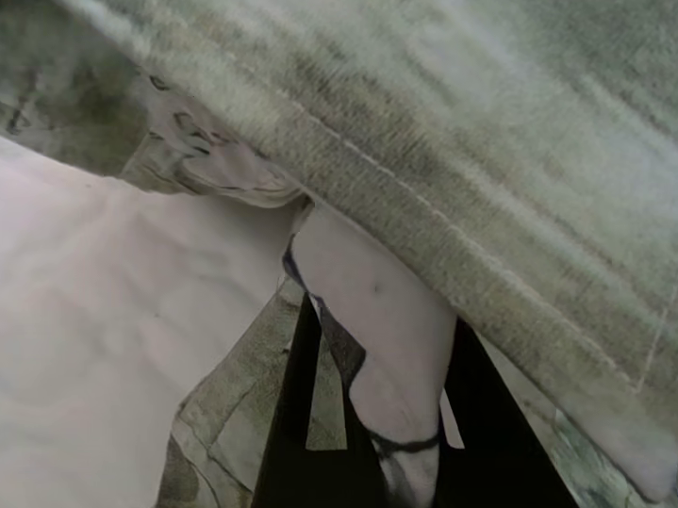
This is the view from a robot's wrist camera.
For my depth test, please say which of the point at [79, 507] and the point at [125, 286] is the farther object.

The point at [125, 286] is the more distant one.

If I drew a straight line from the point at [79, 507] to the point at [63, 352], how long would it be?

Best guess: 86mm.

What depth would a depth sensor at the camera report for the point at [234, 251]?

About 373mm from the camera.

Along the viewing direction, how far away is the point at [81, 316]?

Somewhere near 344mm.

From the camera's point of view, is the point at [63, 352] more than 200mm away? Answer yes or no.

yes

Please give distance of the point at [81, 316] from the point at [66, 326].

About 10mm apart.

